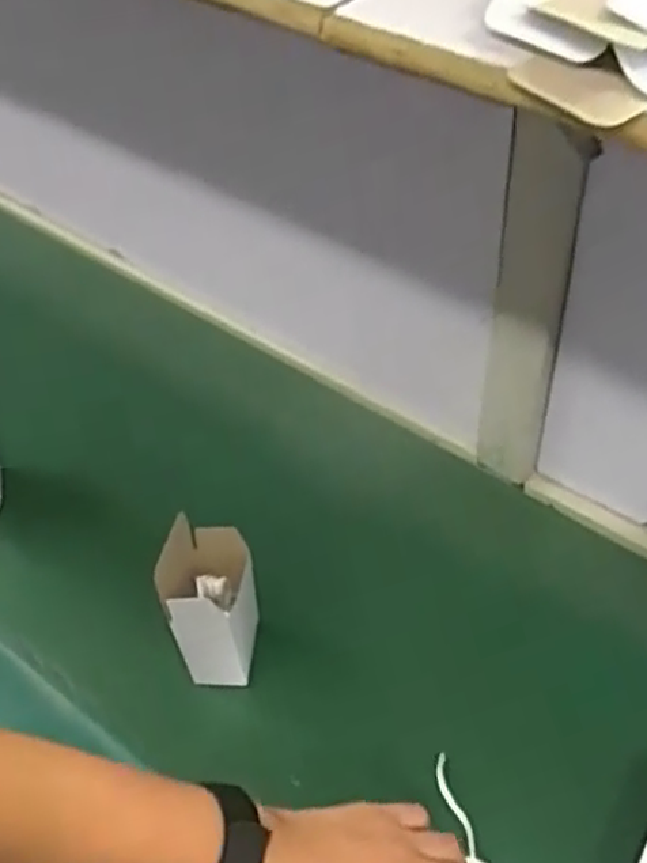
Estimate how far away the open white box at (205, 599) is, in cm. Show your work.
Opposite edges: (206, 527), (205, 686)
True span ≈ 12.0 cm
Apparent span = √((206 - 205)² + (686 - 527)²) = 159 px
Focal length ≈ 940 px
Depth = focal length × true span / apparent span = 940 × 12.0 / 159 = 70.9 cm
